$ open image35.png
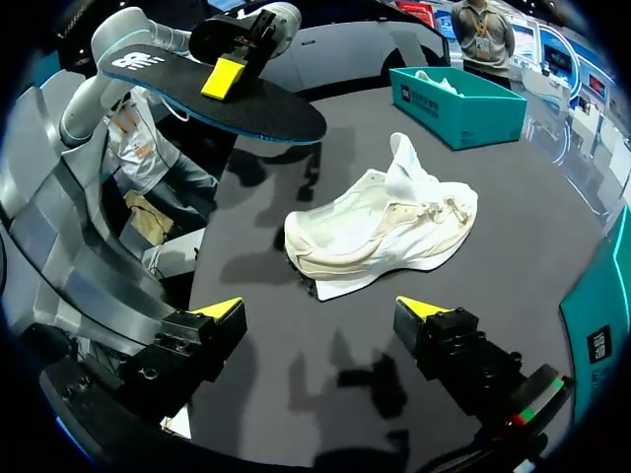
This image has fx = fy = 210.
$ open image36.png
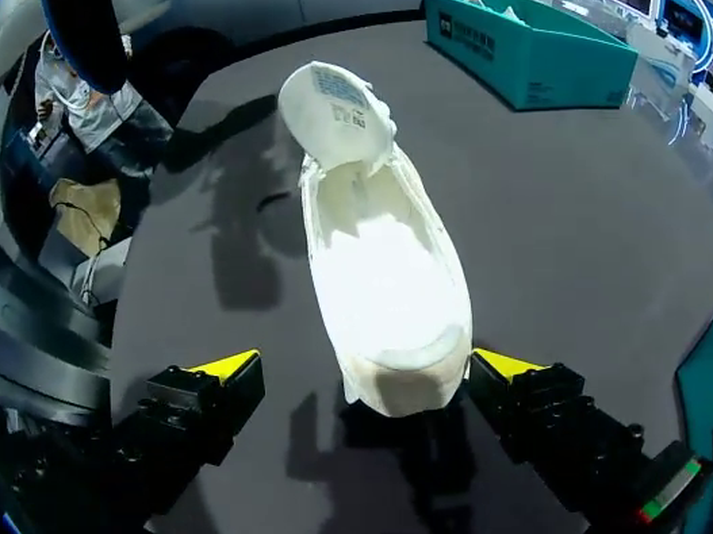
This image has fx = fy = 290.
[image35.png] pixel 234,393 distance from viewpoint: 20.2 centimetres
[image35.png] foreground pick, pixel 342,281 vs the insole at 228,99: the insole at 228,99
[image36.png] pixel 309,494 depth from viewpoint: 16.7 centimetres
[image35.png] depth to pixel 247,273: 32.9 centimetres
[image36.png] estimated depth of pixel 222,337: 24.3 centimetres
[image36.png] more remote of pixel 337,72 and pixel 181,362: pixel 181,362
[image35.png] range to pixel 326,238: 24.2 centimetres
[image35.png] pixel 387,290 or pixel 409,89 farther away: pixel 409,89
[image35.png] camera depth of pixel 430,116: 44.5 centimetres
